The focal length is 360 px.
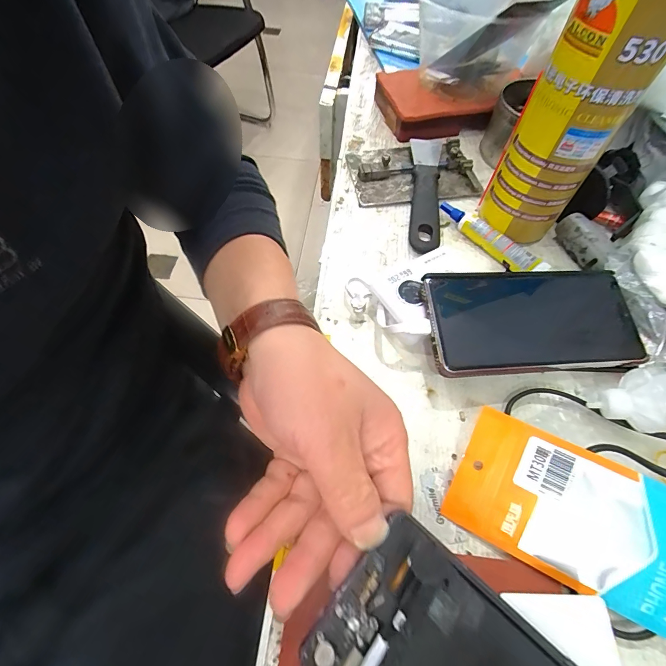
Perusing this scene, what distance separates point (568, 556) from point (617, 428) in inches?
3.97

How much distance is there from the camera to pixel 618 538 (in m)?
0.191

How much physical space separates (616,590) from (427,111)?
441mm

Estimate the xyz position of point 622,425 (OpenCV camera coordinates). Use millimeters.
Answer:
(196, 63, 248)

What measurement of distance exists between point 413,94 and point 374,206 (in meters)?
0.168

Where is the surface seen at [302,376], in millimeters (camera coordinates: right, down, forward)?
(-15, 22, 180)

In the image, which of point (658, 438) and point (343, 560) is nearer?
point (343, 560)

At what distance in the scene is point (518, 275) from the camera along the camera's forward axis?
0.272 m

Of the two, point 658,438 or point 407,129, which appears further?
point 407,129

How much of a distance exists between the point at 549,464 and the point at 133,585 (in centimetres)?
30.8

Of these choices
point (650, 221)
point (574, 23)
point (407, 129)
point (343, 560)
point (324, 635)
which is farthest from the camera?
point (407, 129)

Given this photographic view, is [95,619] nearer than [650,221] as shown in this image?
Yes

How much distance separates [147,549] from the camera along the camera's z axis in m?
0.291

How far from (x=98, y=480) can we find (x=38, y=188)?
233 mm

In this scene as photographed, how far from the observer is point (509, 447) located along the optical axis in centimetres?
21.5

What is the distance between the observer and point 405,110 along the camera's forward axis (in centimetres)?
40.5

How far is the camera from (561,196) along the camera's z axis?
0.290 meters

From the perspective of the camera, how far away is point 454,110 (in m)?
0.414

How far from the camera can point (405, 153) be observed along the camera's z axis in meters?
0.412

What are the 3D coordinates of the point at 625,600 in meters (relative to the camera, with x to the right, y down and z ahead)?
(0.151, 0.139, 0.189)

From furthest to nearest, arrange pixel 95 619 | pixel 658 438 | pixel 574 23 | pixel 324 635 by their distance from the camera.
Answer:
pixel 95 619, pixel 658 438, pixel 574 23, pixel 324 635

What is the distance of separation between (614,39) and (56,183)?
305 millimetres

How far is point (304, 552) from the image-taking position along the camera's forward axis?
0.172 m
